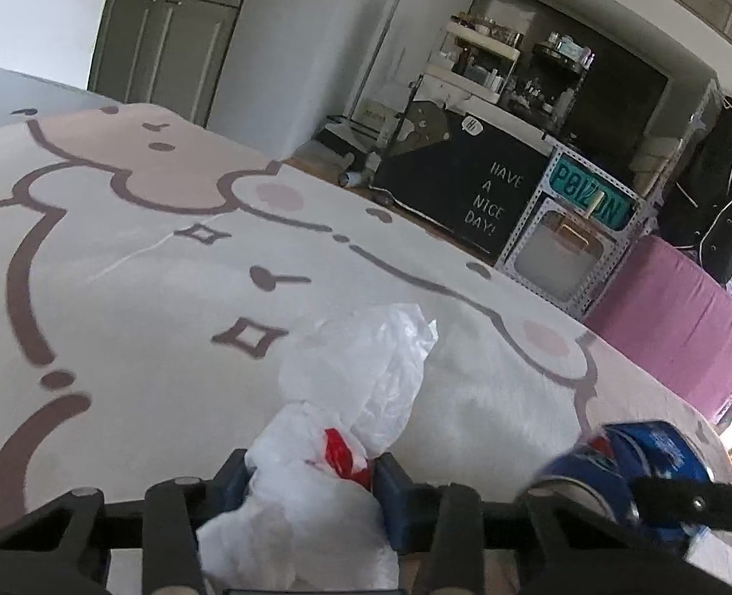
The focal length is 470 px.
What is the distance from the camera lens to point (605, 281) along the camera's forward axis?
1.712 metres

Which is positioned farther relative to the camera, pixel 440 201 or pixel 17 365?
pixel 440 201

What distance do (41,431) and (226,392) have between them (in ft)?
0.257

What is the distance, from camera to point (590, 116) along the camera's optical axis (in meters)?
1.864

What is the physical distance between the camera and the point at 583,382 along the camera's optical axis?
323 mm

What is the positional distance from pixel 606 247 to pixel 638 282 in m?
0.224

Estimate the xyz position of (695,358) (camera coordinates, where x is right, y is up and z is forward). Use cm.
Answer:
(130.3, -18.9, 149.3)

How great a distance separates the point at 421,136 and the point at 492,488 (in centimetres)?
184.8

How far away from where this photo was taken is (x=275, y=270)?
0.905 feet

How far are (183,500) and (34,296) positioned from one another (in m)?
0.160

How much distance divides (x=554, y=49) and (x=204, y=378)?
6.202 feet

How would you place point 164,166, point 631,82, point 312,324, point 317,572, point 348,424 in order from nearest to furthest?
point 317,572
point 348,424
point 312,324
point 164,166
point 631,82

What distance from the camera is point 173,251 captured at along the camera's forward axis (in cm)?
25.4

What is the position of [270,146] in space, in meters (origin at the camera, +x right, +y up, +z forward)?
(-0.413, 0.683, 1.998)

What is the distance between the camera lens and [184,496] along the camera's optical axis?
8.8 centimetres

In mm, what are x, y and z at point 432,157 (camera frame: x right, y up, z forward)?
(286, 586, 1890)

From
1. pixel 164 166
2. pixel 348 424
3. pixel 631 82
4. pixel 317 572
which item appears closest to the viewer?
pixel 317 572

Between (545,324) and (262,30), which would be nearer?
(545,324)

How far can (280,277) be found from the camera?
0.896 ft

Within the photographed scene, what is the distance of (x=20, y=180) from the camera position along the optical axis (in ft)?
0.829

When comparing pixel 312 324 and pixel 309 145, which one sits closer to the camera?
pixel 312 324

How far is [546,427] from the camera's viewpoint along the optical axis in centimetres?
25.7

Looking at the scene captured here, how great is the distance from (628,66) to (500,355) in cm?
214.3
